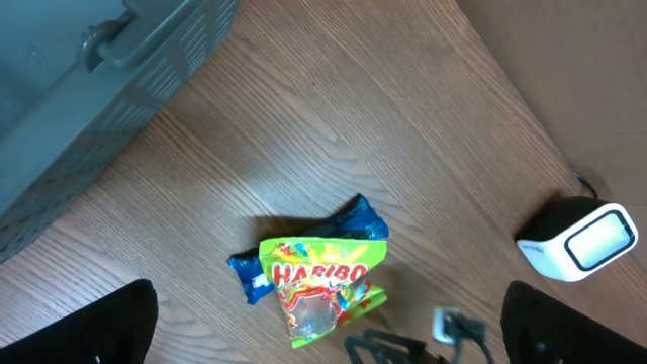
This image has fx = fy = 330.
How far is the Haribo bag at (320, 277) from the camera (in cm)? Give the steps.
Physical size ≈ 13.8 cm
Edge pixels: (278, 294), (385, 252)
Size in the image = √((385 - 278)² + (294 - 252)²) = 115 px
Depth = focal length × physical size / size in the image = 330 × 13.8 / 115 = 39.6 cm
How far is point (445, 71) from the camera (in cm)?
45.6
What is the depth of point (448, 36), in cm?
45.3
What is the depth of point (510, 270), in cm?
52.2
